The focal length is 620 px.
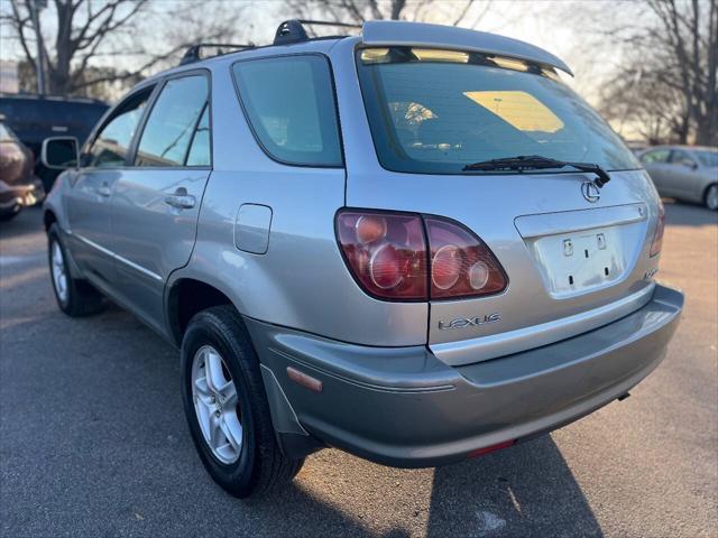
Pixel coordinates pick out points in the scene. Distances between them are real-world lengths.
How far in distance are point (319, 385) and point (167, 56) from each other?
95.9ft

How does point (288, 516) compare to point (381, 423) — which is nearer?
point (381, 423)

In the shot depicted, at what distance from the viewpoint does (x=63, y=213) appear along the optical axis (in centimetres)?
455

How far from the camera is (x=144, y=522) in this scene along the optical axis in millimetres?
2430

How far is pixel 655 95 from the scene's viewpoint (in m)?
39.6

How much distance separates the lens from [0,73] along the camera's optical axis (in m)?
26.9

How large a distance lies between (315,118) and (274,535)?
1588 millimetres

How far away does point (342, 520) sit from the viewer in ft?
8.06

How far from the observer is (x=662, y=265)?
7.38m

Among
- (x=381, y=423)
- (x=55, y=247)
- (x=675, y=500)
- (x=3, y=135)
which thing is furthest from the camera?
(x=3, y=135)

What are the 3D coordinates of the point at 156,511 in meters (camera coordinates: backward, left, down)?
(-2.50, 0.82, 0.98)

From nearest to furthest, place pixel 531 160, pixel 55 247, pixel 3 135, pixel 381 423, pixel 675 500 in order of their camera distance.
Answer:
pixel 381 423 < pixel 531 160 < pixel 675 500 < pixel 55 247 < pixel 3 135

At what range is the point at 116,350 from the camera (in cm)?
423

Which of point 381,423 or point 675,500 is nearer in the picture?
point 381,423

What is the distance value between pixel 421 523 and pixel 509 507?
0.39 m

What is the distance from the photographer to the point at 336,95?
86.6 inches

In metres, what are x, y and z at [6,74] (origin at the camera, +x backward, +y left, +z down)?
(-27.28, 15.55, -8.58)

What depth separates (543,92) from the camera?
2.77 meters

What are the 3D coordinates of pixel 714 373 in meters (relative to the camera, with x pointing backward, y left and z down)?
(-3.98, -2.28, 0.67)

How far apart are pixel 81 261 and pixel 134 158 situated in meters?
1.17

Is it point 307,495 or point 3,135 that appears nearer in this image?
point 307,495

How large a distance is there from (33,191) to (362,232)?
833 centimetres

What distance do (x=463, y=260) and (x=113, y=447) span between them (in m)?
2.02
